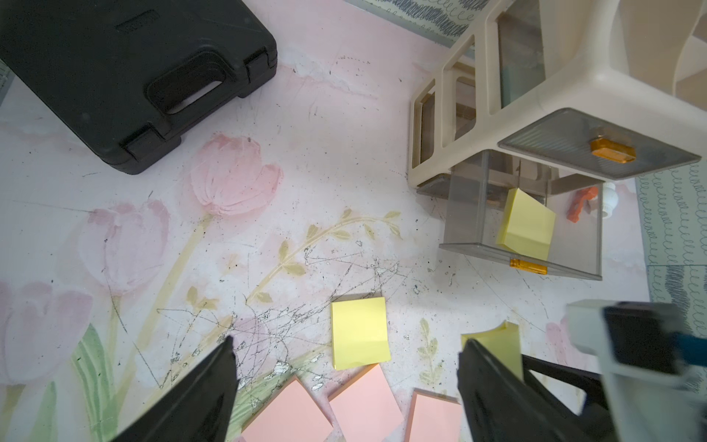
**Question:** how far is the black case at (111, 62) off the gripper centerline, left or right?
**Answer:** left by 240 millimetres

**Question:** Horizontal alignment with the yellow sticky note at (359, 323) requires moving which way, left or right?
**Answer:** right

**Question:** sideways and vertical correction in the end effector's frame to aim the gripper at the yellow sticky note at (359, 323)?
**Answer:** right by 15 millimetres, down by 183 millimetres

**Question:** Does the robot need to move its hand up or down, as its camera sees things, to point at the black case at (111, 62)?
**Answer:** up

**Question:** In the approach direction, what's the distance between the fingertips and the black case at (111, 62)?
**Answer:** 228 millimetres

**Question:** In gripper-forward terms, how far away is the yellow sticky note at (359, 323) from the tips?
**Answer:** 174 millimetres

